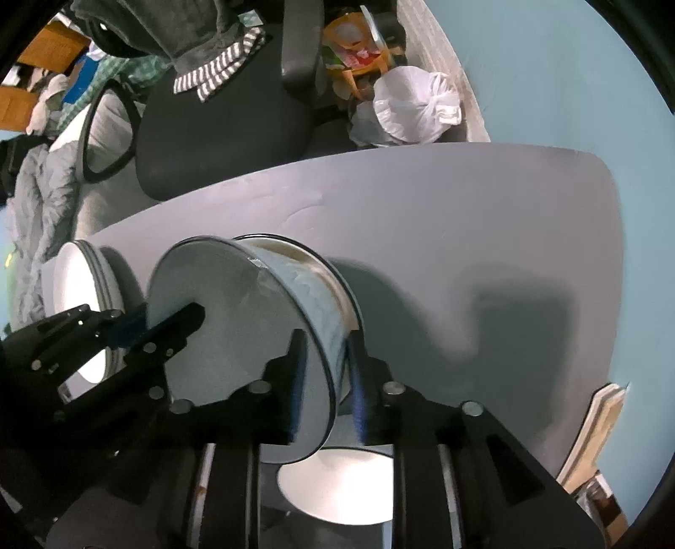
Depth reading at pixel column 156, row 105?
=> about 44.8 centimeters
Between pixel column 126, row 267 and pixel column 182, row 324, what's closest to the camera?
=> pixel column 182, row 324
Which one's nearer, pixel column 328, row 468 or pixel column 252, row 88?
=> pixel column 328, row 468
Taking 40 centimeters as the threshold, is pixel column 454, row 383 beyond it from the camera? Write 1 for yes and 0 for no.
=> 0
